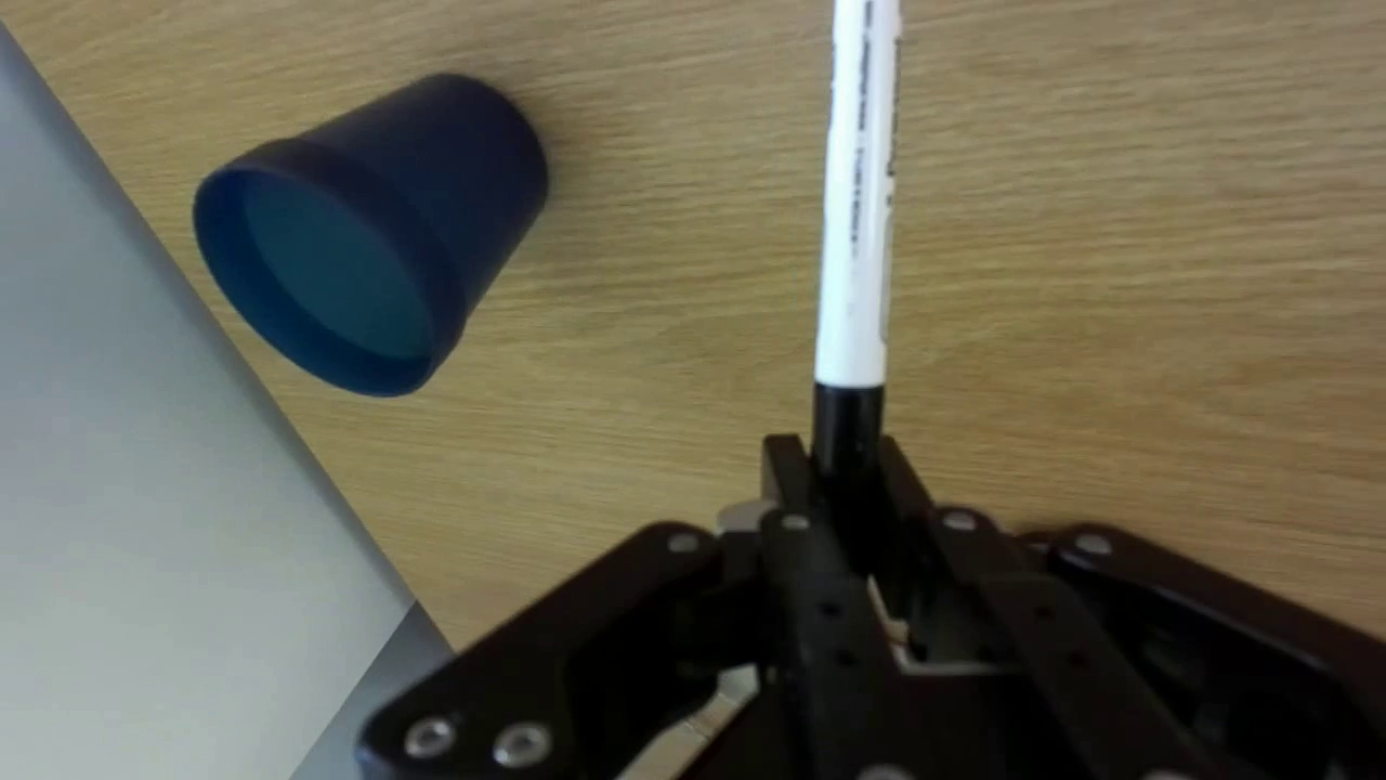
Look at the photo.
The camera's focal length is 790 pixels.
**Before I do anything, I need to know how wide the dark blue cup is. (in millimetres)**
71 millimetres

**How long is the dark blue cup in actual size? (in millimetres)**
100 millimetres

**Which sits closer to the camera, the dark blue cup or the marker, in this frame?**
the marker

**What is the Euclidean distance between the dark blue cup at (363, 220) and the marker at (859, 177)? (in millimetres)**
122 millimetres

